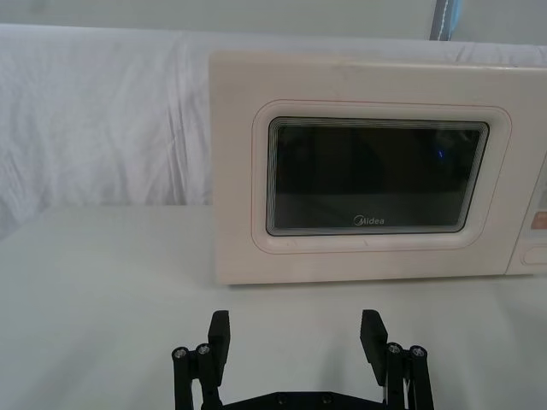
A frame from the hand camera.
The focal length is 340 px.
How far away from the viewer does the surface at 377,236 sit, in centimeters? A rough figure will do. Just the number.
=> 38
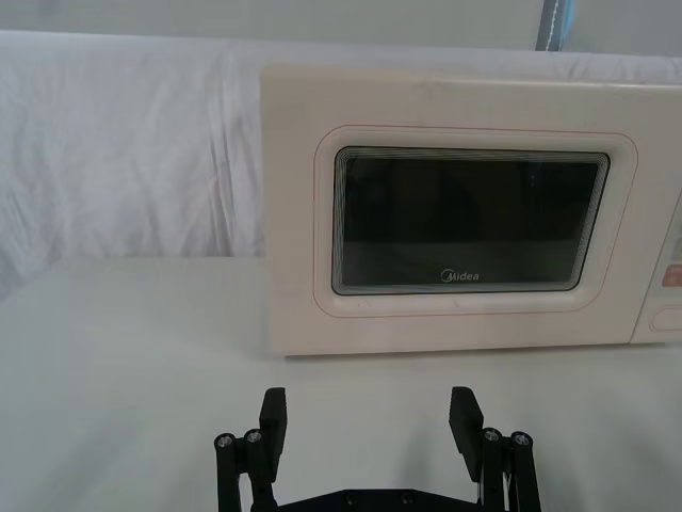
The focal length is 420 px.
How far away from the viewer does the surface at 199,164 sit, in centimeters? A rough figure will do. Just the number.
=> 64
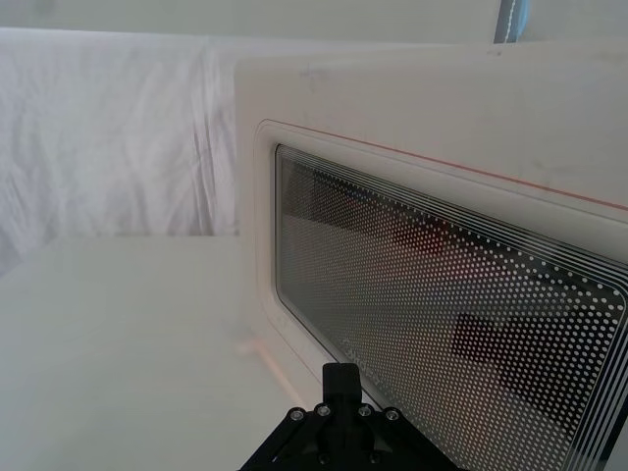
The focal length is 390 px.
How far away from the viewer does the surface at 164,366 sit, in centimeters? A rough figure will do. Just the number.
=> 35
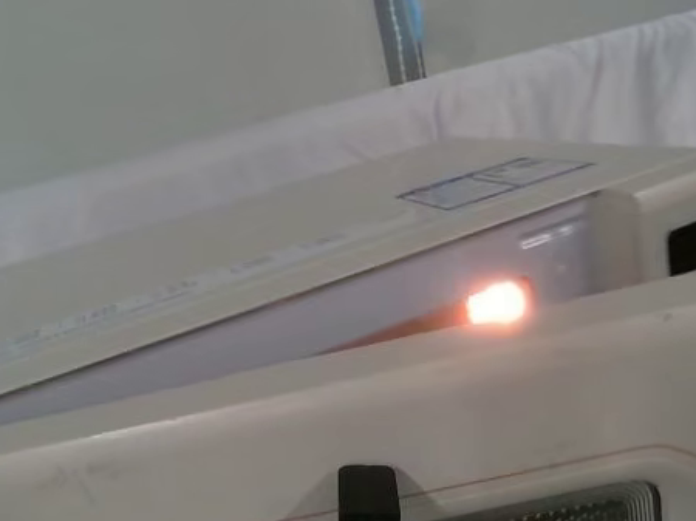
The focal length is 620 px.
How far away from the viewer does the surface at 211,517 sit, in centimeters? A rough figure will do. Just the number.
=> 17
